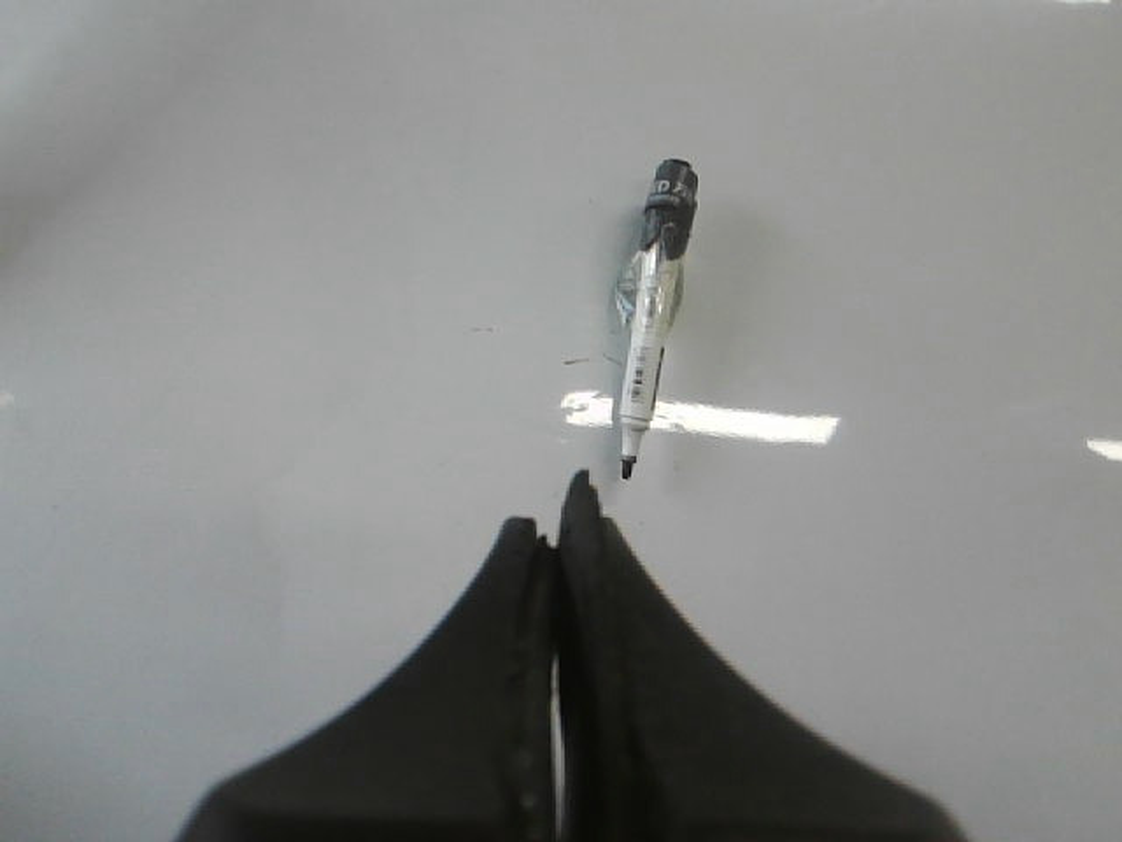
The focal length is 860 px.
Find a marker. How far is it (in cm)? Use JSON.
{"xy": [672, 200], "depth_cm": 36.5}
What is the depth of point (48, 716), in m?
0.359
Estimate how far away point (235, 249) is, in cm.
38.3
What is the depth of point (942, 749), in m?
0.381
